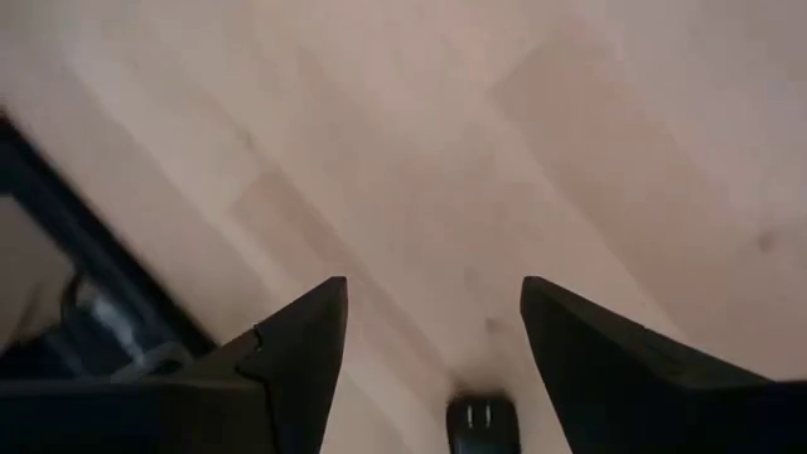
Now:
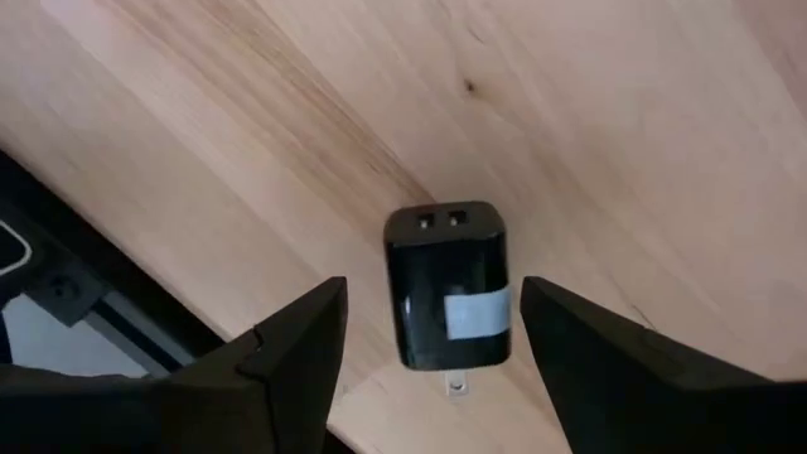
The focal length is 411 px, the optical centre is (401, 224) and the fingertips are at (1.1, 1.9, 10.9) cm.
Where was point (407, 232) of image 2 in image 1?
[461, 429]
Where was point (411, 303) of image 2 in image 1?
out of view
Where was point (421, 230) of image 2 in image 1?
[469, 429]
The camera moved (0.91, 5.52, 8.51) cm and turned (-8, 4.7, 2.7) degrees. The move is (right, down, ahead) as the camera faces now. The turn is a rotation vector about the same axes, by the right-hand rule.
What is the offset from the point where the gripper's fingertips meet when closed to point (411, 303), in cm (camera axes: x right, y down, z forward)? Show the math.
Same point in image 1: out of view, so can't triangulate
Depth by eye: about 10.7 cm
Right of the camera = (x - centre x) * depth / focal length = (411 - 401) * 10.7 / 411 = 0.3 cm
Down from the camera = (y - centre y) * depth / focal length = (303 - 224) * 10.7 / 411 = 2.1 cm
From the fingertips = (right, down, depth) - fingertips = (0.3, 2.1, 10.7) - (1.1, 1.9, 10.9) = (-0.8, 0.2, -0.2) cm
Between the fingers? yes
